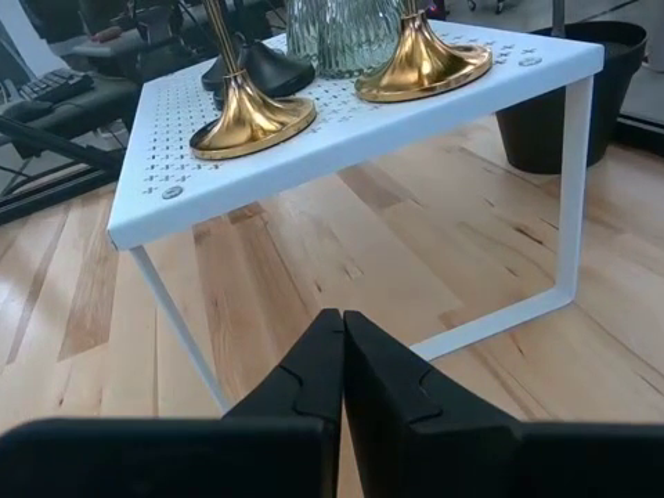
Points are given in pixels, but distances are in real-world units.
- Can you measure point (663, 284) to point (646, 260)? Reply in plain English.
- Measured point to point, point (663, 284) and point (646, 260) are 23 millimetres apart.
- Estimate the camera's range to point (497, 338). Reply in plain English.
- Seen from the camera, point (497, 338) lies at a depth of 284 millimetres.
- For this image, determine the depth of point (646, 260). Reply in plain English.
- Relative to the camera, point (646, 260) sits at a depth of 307 millimetres.
- What depth does the camera see point (661, 213) at? Reply in plain English.
- The camera is separated from point (661, 213) by 339 millimetres.
- How much distance lies between point (661, 213) and point (230, 278), point to point? Reply in plain English.
- Going straight from point (661, 213) to point (230, 278) covers 341 millimetres.
- What's the range from the camera to point (230, 278)? Reply in plain English.
- Seen from the camera, point (230, 278) lies at a depth of 404 millimetres.
